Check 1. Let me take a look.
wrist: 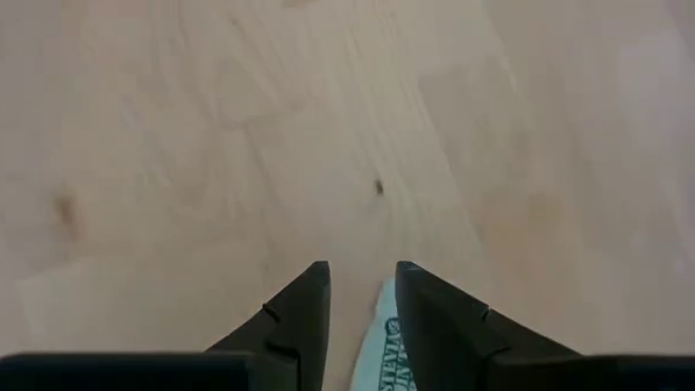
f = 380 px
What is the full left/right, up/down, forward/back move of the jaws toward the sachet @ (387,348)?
The move is 16 millimetres to the right, 53 millimetres down and 31 millimetres forward.
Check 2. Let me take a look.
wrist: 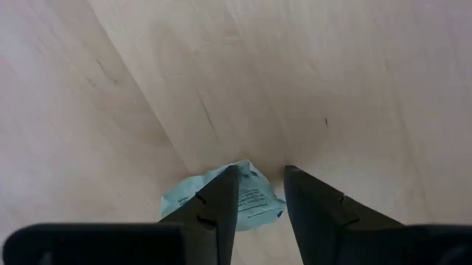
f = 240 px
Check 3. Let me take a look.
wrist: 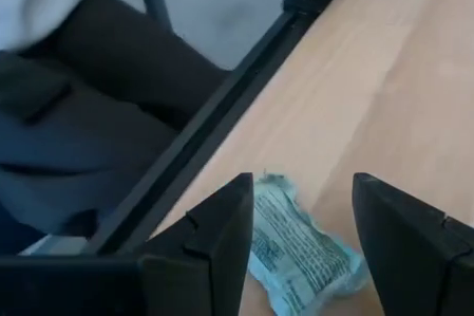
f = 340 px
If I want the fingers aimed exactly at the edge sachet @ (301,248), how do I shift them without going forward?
You'd go 0 millimetres to the left and 19 millimetres down.
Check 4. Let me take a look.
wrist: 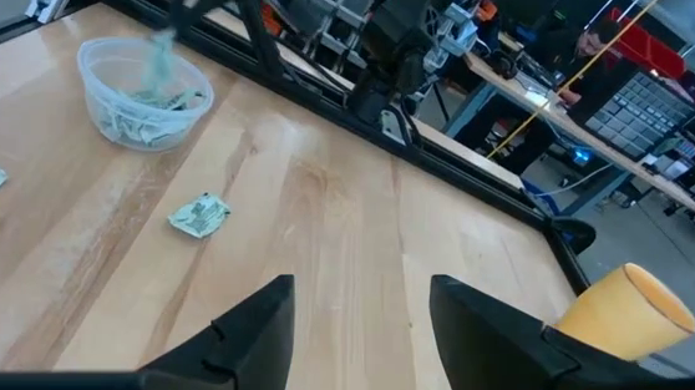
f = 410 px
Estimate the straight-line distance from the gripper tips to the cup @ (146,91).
Roughly 336 millimetres.
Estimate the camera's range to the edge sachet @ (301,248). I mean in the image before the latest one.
Roughly 109 millimetres from the viewpoint.
